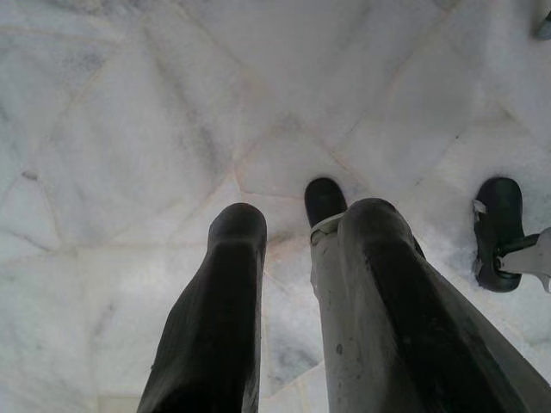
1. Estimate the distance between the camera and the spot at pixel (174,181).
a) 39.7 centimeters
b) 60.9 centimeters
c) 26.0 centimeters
b
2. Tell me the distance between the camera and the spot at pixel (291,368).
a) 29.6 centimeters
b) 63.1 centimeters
b
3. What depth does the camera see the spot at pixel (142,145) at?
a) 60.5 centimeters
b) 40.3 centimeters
a
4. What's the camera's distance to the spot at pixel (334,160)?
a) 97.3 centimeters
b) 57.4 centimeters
b
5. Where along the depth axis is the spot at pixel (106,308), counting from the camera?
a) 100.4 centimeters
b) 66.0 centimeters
b
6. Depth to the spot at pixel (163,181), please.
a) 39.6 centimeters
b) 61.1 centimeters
b
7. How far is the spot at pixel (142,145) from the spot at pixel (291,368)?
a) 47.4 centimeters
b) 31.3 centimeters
a
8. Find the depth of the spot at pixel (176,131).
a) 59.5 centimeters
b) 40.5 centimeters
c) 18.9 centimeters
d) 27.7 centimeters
a
